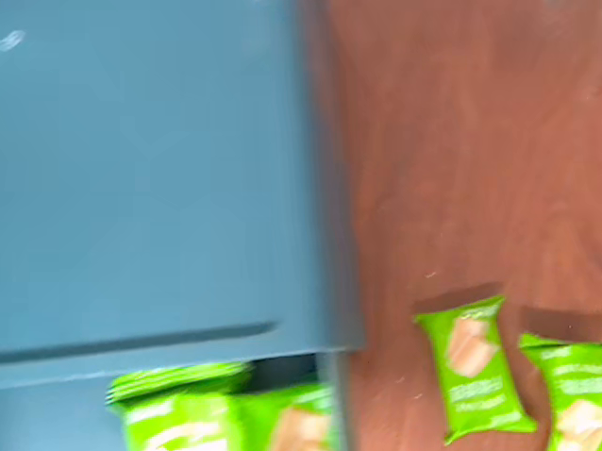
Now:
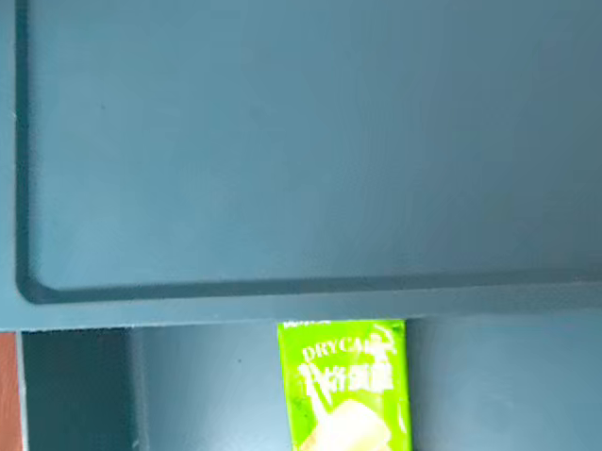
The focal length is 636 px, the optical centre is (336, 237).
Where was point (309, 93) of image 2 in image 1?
out of view
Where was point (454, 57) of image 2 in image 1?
[105, 178]
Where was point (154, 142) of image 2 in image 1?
out of view
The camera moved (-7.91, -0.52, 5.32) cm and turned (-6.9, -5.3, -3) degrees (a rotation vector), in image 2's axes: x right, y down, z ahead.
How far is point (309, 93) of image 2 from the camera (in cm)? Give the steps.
Match in image 1: out of view, so can't triangulate
Depth ≈ 15.2 cm
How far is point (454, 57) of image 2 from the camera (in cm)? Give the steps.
Match in image 1: (105, 178)
Lens distortion: small, but non-square pixels can throw off triangulation
Depth ≈ 14.7 cm
